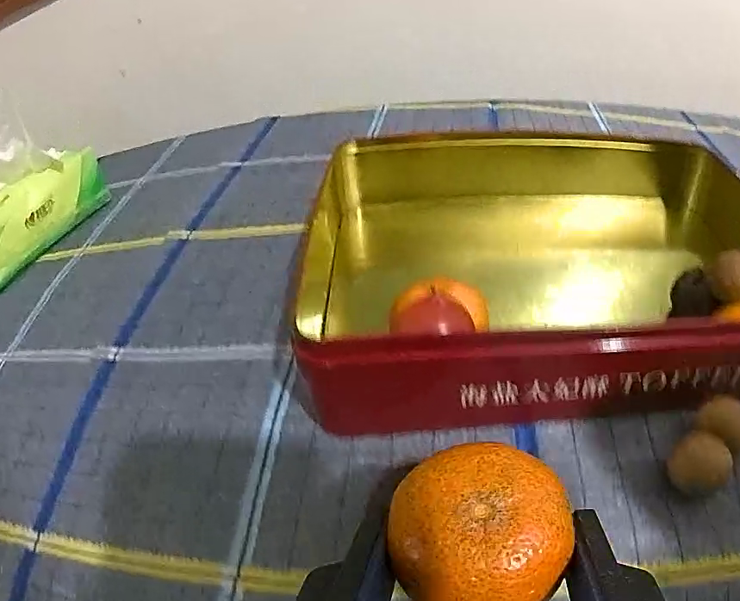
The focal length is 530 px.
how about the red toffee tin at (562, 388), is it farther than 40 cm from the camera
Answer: No.
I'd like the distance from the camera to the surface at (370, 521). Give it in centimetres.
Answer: 10 cm.
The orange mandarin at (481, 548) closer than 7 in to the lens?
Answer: Yes.
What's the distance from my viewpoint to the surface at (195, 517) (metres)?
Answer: 0.19 m.
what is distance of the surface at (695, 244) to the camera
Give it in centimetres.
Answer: 28 cm.
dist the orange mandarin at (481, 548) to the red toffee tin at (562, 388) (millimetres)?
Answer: 111 mm.
